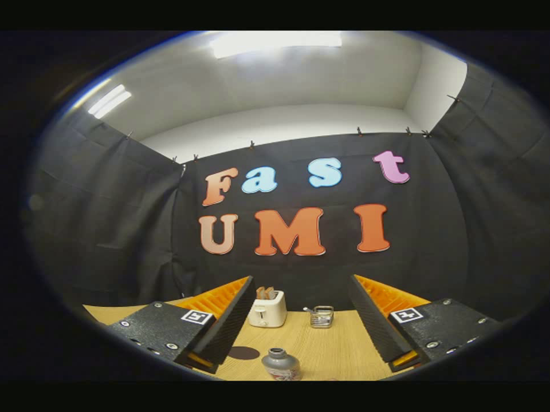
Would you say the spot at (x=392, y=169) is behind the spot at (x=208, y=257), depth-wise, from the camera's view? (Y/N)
N
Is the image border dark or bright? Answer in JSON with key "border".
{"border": "dark"}
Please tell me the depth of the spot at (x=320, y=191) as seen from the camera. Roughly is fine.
93 centimeters
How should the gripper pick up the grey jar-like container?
Close the jaws gently around the sides of its body and keep it upright while lifting.
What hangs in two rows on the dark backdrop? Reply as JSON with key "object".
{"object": "colorful letters"}
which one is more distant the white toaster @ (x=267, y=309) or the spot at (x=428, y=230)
the spot at (x=428, y=230)
